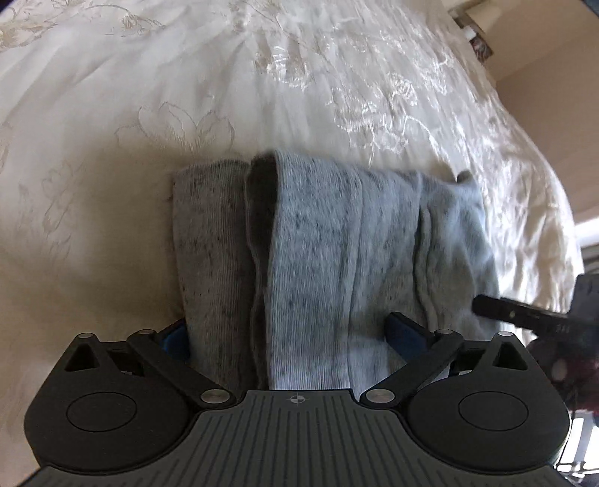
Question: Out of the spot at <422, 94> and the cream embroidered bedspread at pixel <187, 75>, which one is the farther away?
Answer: The spot at <422, 94>

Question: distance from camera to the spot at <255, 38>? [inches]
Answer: About 7.4 inches

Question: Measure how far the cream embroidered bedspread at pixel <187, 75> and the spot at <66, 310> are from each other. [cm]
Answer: About 15.9 centimeters

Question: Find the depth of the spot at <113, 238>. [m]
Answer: About 0.113 meters

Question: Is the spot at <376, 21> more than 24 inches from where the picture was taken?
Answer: No

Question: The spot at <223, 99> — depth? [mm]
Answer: About 160 millimeters

